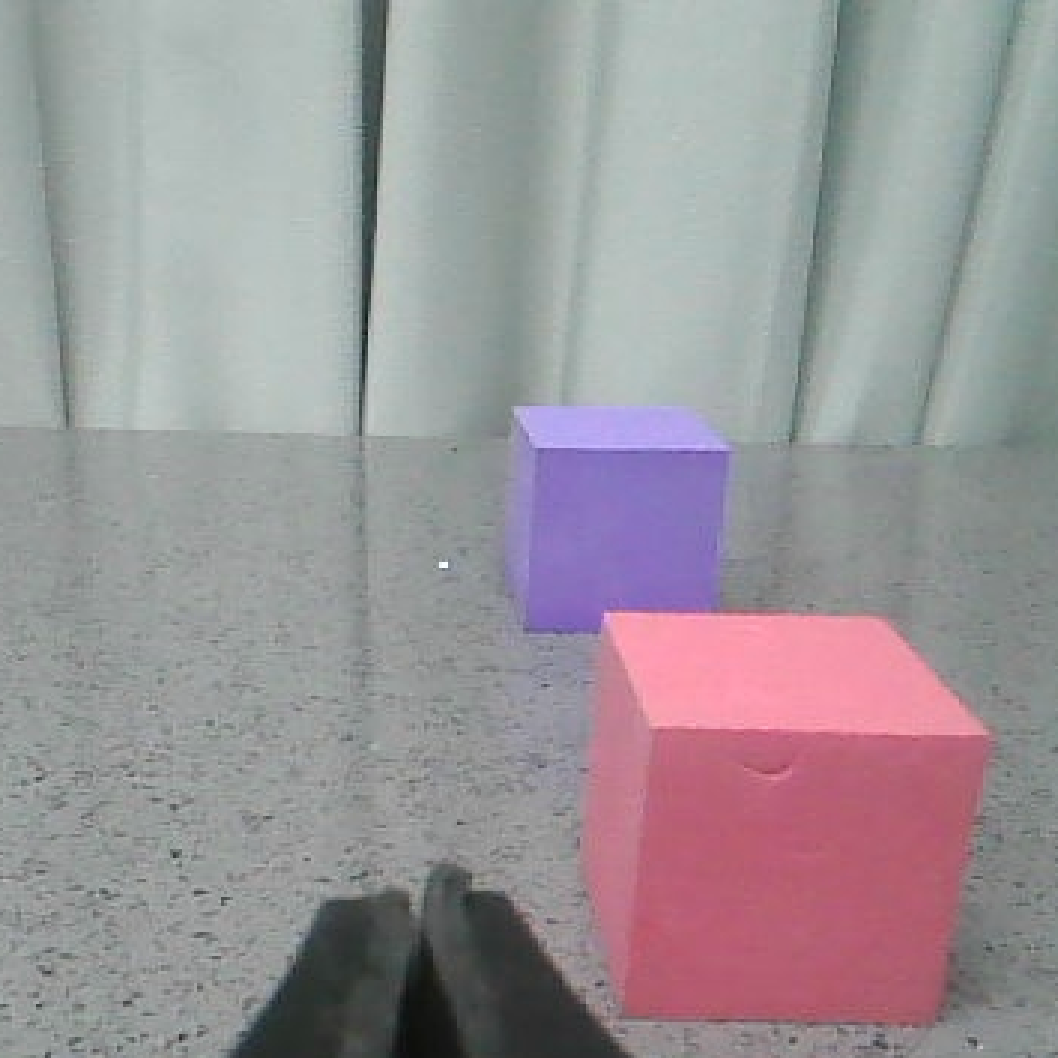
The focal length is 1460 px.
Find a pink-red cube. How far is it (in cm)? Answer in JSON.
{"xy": [784, 763], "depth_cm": 25.3}
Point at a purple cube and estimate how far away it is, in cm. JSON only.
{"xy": [620, 491], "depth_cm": 44.8}
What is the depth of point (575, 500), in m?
0.45
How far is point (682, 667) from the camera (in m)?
0.28
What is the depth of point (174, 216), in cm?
67.8
